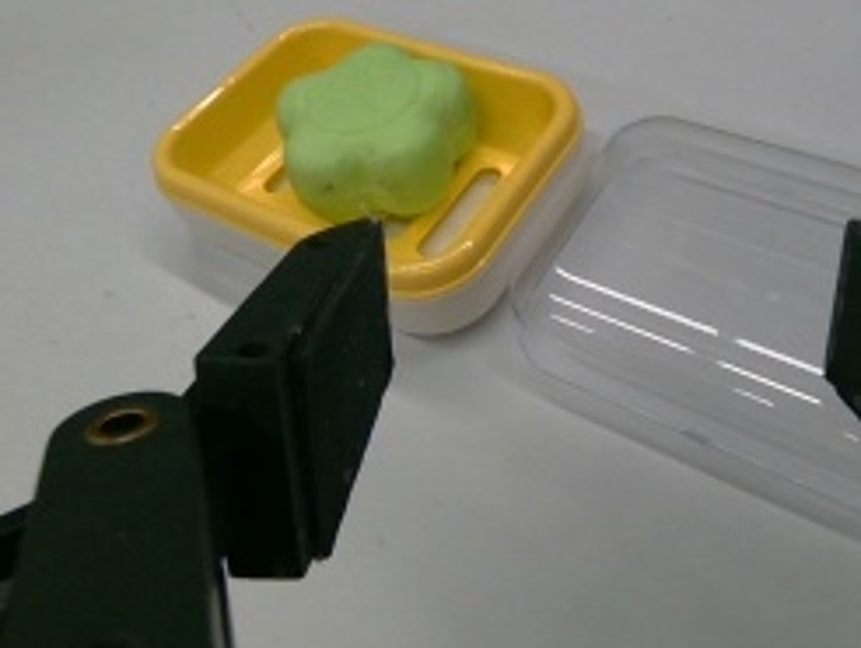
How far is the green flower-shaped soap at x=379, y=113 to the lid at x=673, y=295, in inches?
Approximately 4.2 in.
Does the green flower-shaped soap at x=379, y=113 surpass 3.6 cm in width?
Yes.
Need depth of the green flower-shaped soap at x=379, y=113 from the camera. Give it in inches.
Approximately 9.2 in.
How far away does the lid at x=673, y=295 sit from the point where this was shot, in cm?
Approximately 23.4 cm.
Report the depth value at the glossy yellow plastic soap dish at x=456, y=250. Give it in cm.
Approximately 21.0 cm.
